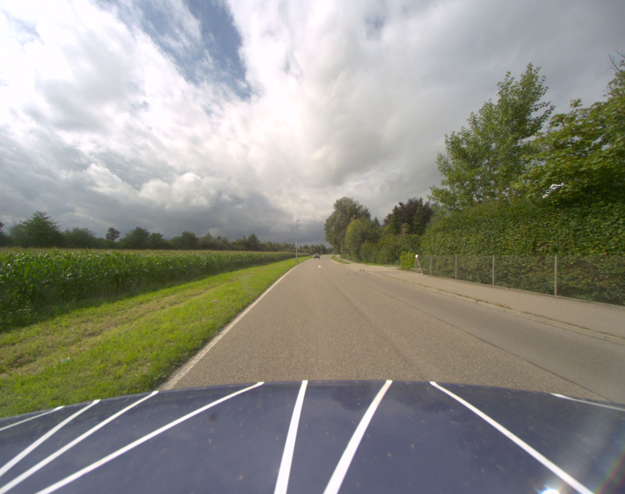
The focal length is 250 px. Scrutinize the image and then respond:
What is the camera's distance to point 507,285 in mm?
10028

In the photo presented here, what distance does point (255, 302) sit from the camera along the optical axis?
344 inches

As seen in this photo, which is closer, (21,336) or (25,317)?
(21,336)

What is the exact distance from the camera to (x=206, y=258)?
811 inches

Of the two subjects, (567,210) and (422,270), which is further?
(422,270)

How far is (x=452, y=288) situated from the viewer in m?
10.5

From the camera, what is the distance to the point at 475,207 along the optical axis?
546 inches

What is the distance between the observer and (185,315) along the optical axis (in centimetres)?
660

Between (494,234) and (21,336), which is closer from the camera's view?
(21,336)

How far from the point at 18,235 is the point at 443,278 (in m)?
105

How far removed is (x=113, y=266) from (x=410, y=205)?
2136 inches

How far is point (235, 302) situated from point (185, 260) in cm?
1064

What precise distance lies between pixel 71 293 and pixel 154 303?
3.00 metres

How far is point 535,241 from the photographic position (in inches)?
334

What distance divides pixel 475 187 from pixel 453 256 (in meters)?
3.74

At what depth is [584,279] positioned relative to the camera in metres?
7.23

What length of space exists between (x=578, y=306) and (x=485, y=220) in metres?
4.67

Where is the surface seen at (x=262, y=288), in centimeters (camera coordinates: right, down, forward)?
(-237, 196, 1162)

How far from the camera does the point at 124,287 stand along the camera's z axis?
11.5 m

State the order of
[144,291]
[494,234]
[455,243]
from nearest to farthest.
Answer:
[494,234] < [144,291] < [455,243]

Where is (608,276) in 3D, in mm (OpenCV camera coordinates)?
(7495, 771, 6522)

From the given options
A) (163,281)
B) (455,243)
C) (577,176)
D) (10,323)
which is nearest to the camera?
(10,323)

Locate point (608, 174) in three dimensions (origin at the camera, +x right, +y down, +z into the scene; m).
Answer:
(6.95, -1.70, 6.15)
